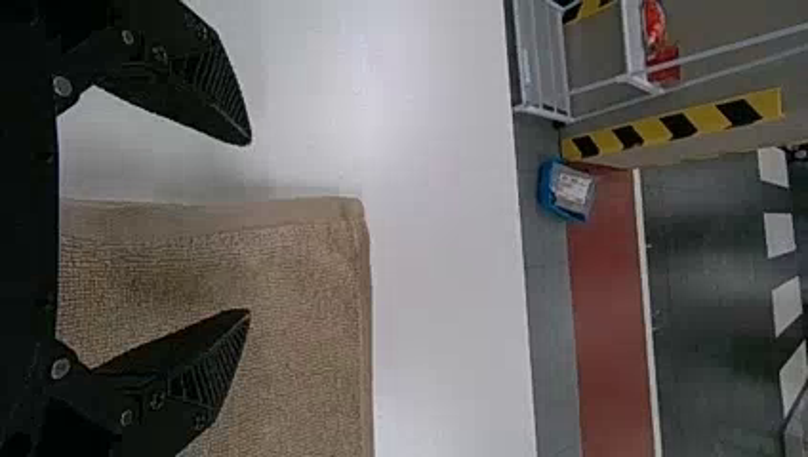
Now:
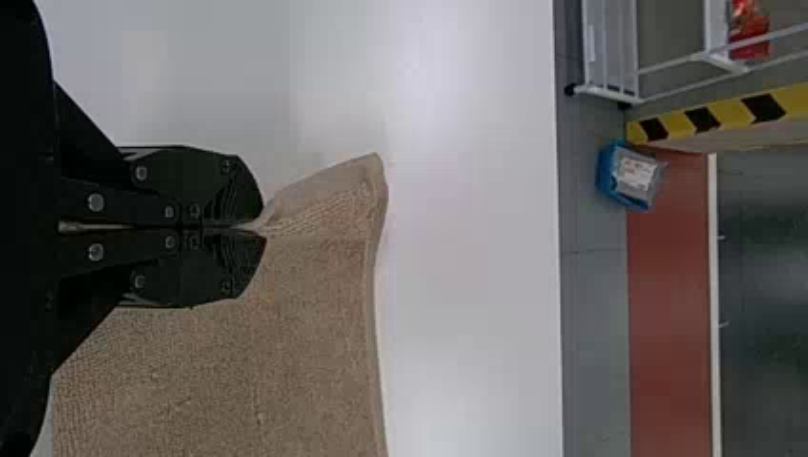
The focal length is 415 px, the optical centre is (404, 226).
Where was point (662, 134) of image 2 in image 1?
[594, 150]
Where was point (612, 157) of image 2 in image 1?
[551, 172]
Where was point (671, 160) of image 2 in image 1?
[603, 176]
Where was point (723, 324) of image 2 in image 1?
[655, 328]
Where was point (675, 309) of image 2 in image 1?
[614, 316]
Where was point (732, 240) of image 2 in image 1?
[658, 250]
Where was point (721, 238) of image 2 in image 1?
[648, 247]
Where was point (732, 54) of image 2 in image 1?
[650, 77]
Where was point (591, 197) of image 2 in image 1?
[534, 212]
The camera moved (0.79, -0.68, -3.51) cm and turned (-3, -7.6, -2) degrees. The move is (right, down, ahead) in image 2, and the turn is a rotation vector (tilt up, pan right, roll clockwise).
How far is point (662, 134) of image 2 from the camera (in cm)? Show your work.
Same point in image 1: (594, 150)
Lens distortion: small
With the camera's turn undone = (594, 150) rotated by (3, 7.6, 2) degrees = (671, 129)
Parallax in x = 671 - 662 = 9 px, too small to triangulate
Estimated depth: about 177.3 cm
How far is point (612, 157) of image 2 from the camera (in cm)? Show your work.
Same point in image 1: (551, 172)
Lens distortion: small
With the camera's turn undone = (551, 172) rotated by (3, 7.6, 2) degrees = (620, 152)
Parallax in x = 620 - 612 = 8 px, too small to triangulate
Estimated depth: about 171.2 cm
